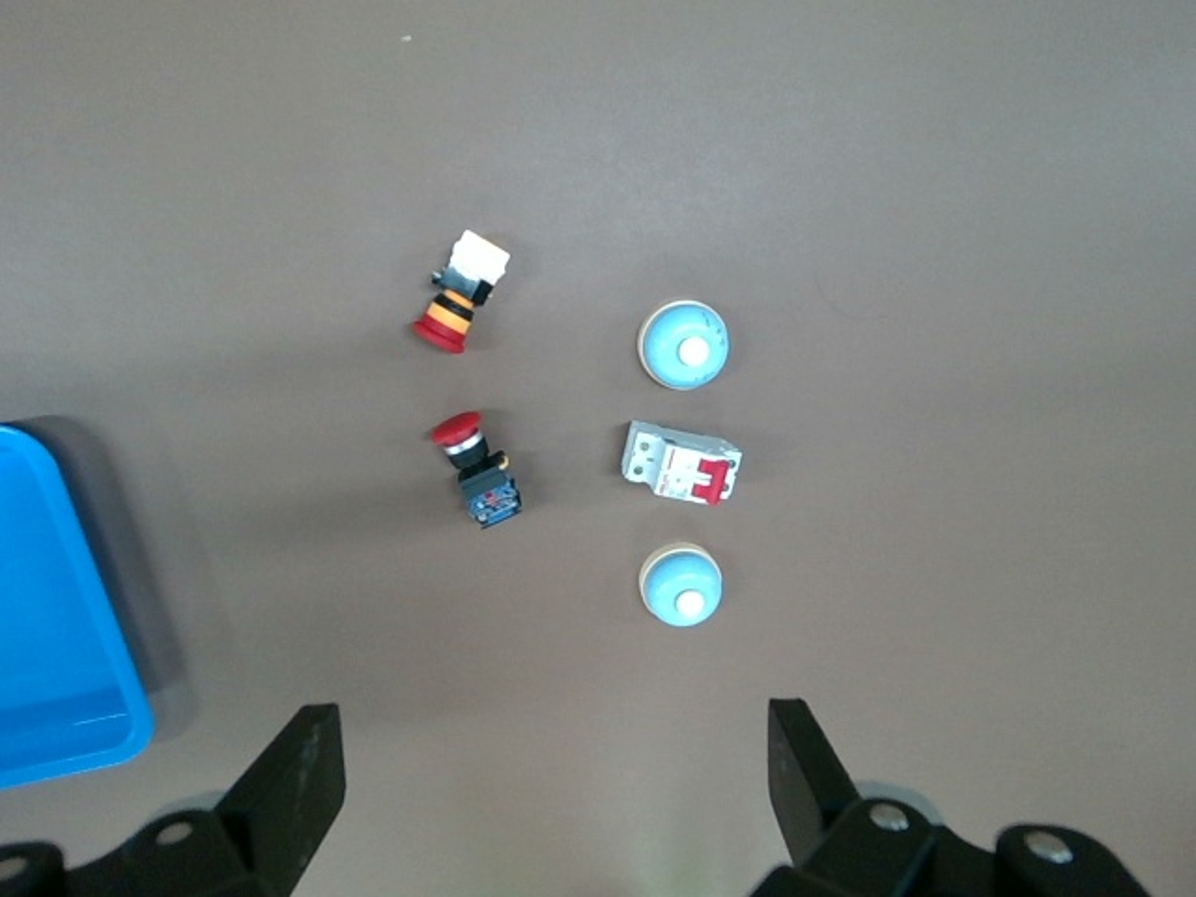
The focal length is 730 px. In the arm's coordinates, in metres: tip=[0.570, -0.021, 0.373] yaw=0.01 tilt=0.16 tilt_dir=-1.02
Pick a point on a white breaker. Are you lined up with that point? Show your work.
White breaker: at (683, 466)
Where the gripper would land: (539, 406)
Offset right in the picture ≈ 0.094 m
Offset up in the picture ≈ -0.032 m
Picture right, in the arm's axes = (cos(yaw), sin(yaw)) = (cos(0.01), sin(0.01)) = (1.000, 0.010)
Picture up, in the arm's axes = (-sin(yaw), cos(yaw)) = (-0.010, 1.000)
Move = offset right × picture right + offset up × picture up = 0.094 × (1.000, 0.010) + (-0.032) × (-0.010, 1.000) = (0.094, -0.031) m
Target = tip + move = (0.570, -0.021) + (0.094, -0.031) = (0.664, -0.052) m
Distance to move = √(0.094² + (-0.031)²) = 0.099 m
Lined up (within 0.02 m)? 0.099 ≥ 0.02, so no
